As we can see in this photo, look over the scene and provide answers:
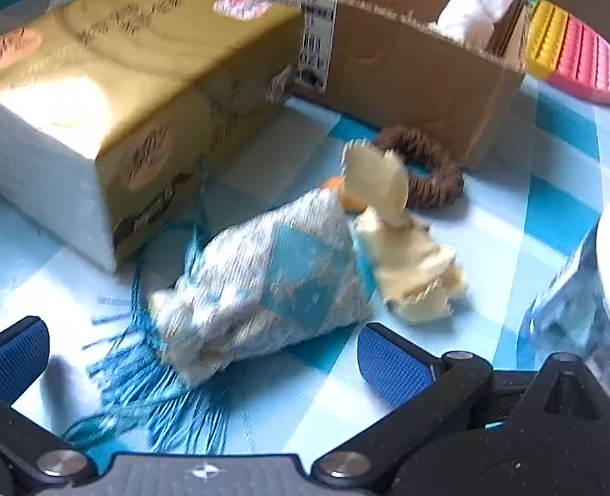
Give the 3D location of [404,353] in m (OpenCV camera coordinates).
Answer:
(0.025, 0.026, 0.116)

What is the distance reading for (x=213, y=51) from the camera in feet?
0.539

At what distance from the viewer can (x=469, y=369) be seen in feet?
0.302

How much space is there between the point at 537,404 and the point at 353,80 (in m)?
0.191

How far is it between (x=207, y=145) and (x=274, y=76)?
0.171 feet

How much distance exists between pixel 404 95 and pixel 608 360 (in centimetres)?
15.2

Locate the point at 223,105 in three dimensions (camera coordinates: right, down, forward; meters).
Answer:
(-0.031, -0.055, 0.178)

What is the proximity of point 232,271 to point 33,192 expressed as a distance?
8.6 centimetres

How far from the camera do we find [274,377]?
0.158m

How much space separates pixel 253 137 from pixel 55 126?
10.9cm

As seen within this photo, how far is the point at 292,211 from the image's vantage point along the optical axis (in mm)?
155

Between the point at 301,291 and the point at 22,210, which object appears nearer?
the point at 301,291

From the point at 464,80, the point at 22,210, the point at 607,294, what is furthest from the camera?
the point at 464,80

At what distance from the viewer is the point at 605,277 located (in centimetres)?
13.1

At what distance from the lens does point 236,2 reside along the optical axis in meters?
0.193

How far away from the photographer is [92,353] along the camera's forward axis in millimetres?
149

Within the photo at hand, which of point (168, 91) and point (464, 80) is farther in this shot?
point (464, 80)

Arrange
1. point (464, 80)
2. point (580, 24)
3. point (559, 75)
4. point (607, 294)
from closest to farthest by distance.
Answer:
point (607, 294), point (464, 80), point (559, 75), point (580, 24)

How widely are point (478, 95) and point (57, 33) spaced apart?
0.186 meters

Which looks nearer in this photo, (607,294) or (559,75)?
(607,294)

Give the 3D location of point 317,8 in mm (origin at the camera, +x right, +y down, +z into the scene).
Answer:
(10, -113, 209)

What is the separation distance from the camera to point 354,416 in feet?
0.507

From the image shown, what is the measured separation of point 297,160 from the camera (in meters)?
0.224
